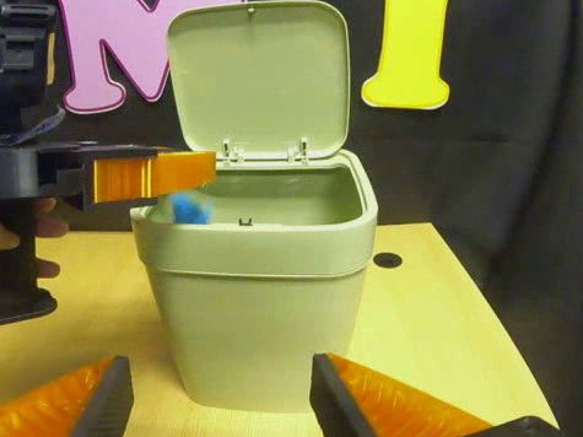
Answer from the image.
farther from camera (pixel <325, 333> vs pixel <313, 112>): Pixel <313, 112>
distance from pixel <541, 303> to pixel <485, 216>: 25.3 cm
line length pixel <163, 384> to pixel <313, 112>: 41.1 cm
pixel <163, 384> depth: 43.6 cm
